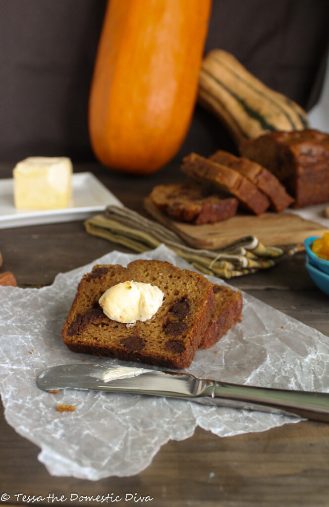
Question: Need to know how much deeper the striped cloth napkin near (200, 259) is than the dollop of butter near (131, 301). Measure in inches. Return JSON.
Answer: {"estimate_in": 4.7}

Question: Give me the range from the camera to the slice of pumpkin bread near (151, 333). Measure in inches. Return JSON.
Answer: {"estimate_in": 21.8}

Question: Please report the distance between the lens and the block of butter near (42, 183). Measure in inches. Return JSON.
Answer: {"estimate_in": 30.0}

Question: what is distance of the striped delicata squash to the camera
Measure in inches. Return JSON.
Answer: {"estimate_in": 36.1}

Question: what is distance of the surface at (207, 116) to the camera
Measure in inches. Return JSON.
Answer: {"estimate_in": 38.9}

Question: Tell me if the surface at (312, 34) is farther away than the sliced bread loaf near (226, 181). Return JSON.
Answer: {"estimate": true}

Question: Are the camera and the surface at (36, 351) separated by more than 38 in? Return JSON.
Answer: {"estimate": false}

